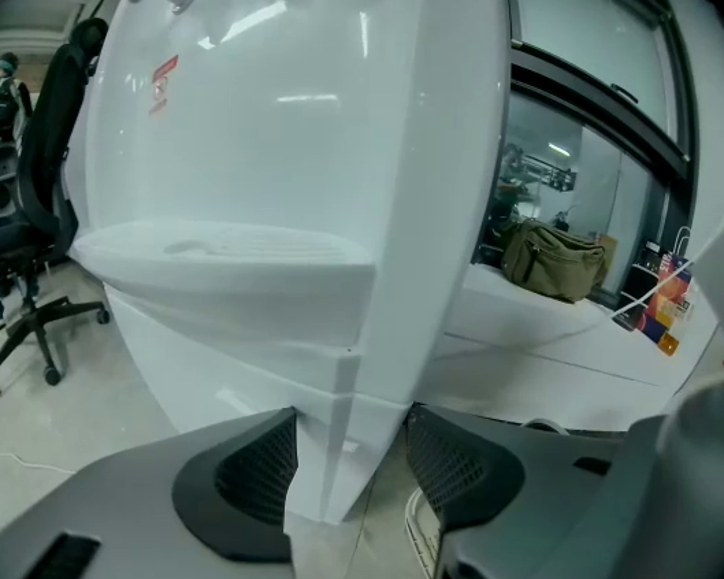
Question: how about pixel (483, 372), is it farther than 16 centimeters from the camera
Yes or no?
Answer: Yes.

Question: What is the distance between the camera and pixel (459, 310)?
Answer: 35.5 centimeters.

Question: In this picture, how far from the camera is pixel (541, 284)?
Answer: 39.8 centimeters.

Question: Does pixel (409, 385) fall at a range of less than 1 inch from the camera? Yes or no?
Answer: No.

